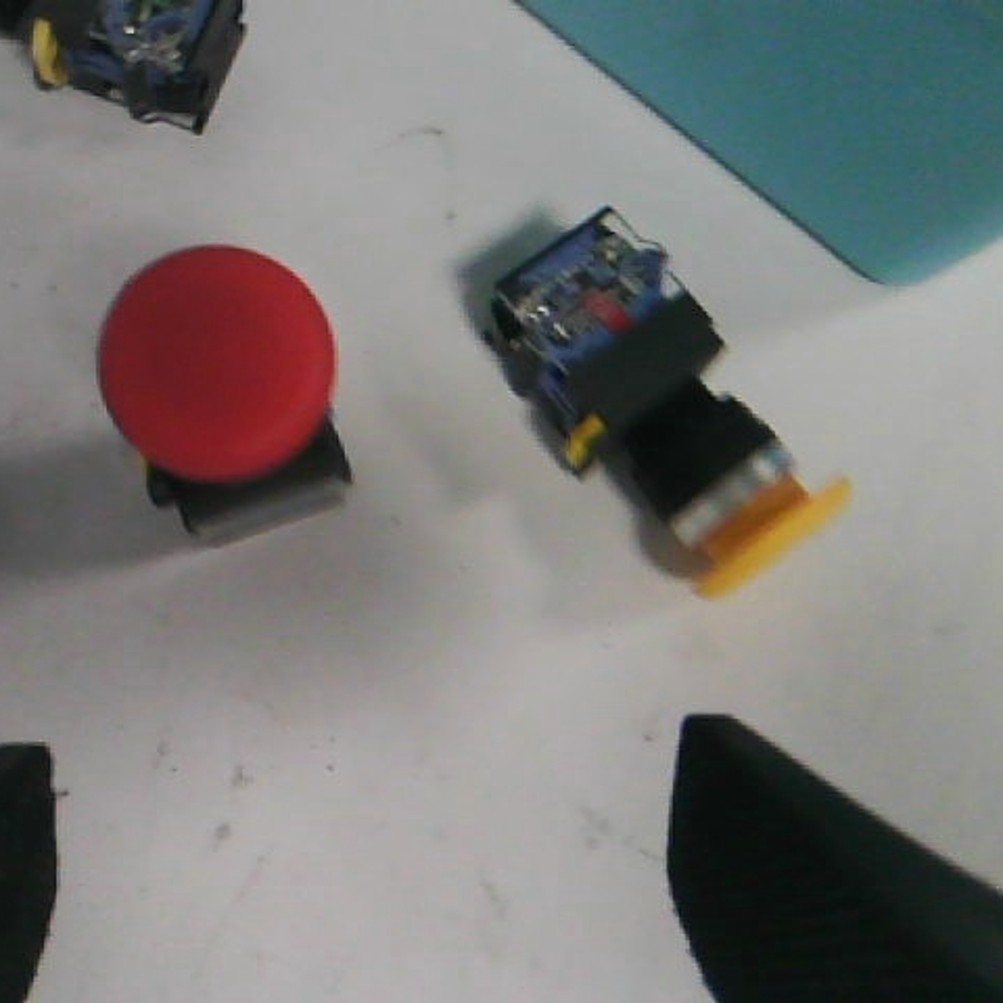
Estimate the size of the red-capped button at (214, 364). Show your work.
True size ≈ 3.8 cm
Edge pixels: (99, 364), (335, 364)
Apparent size = 335 − 99 = 236 px
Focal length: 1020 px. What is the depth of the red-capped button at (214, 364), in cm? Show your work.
Depth = focal length × true size / apparent size = 1020 × 3.8 / 236 = 16.4 cm
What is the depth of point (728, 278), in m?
0.250
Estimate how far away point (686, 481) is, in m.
0.212
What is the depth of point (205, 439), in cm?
16.3
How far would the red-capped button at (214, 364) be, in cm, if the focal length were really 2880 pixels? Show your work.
Depth = focal length × true size / apparent size = 2880 × 3.8 / 236 = 46.4 cm
